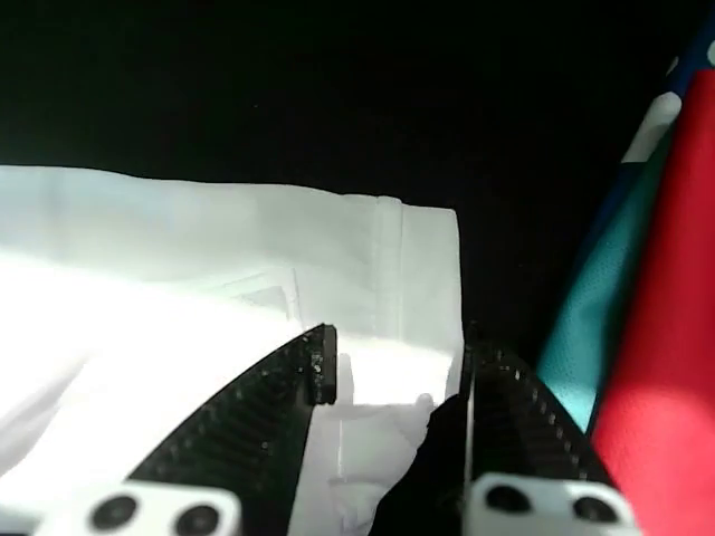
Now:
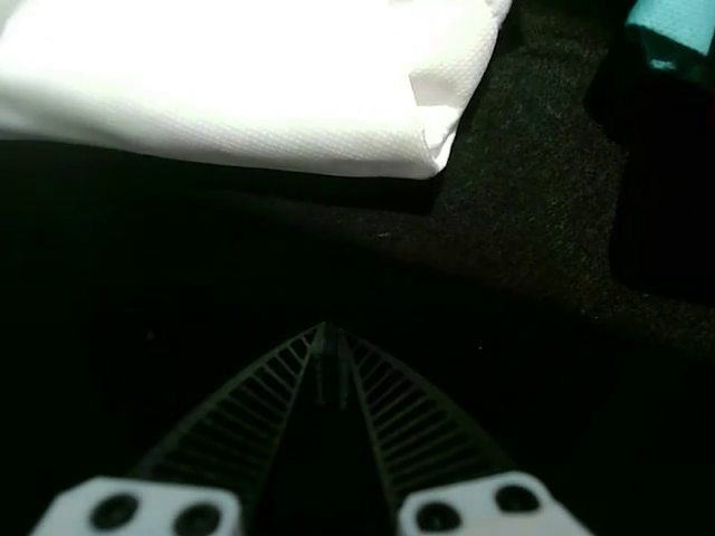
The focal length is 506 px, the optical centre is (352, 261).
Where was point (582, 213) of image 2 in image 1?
hidden
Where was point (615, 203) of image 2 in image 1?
hidden
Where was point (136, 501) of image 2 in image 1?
on the gripper
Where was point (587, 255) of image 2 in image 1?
out of view
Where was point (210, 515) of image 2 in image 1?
on the gripper
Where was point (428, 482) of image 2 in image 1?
on the gripper
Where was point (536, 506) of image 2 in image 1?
on the gripper
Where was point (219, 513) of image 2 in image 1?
on the gripper
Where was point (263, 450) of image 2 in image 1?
on the gripper
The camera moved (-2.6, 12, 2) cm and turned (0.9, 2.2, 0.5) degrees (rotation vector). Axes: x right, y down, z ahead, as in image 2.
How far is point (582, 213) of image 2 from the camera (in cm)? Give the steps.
Match in image 1: hidden, so can't triangulate
Depth: about 17.9 cm
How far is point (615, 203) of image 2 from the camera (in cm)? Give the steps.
Match in image 1: hidden, so can't triangulate
Depth: about 18.0 cm
